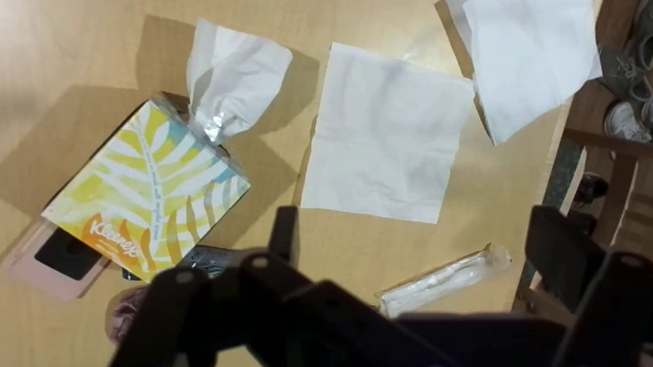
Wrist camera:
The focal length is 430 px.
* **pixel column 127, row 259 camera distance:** 15 inches
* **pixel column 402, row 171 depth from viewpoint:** 22 inches
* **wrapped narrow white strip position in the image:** column 443, row 282
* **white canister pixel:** not in frame
